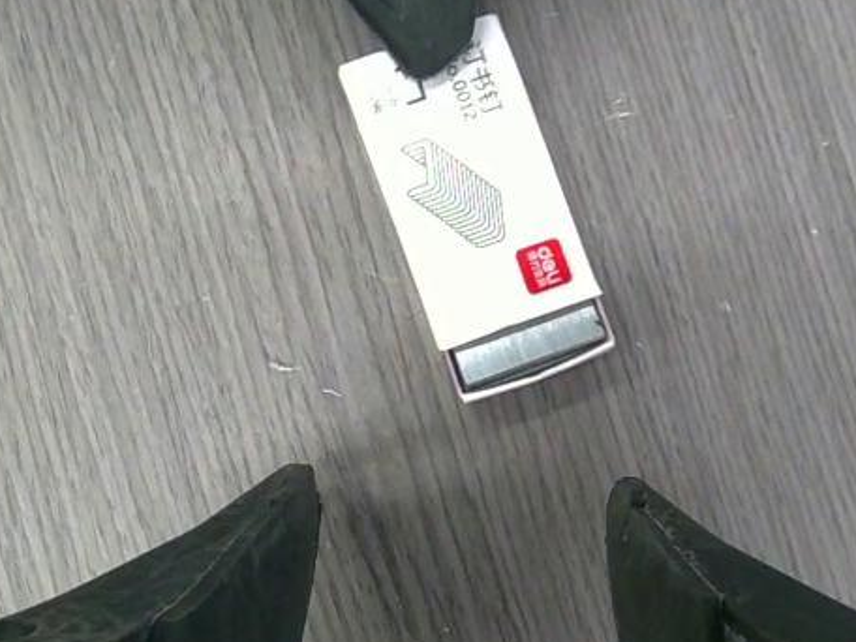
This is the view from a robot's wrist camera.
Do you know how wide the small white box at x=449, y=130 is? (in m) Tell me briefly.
For the small white box at x=449, y=130, the width is 0.030 meters.
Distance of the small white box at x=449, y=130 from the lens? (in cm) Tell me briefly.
Looking through the camera, the small white box at x=449, y=130 is about 14.5 centimeters away.
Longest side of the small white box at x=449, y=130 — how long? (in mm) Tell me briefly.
The real-world length of the small white box at x=449, y=130 comes to approximately 58 millimeters.
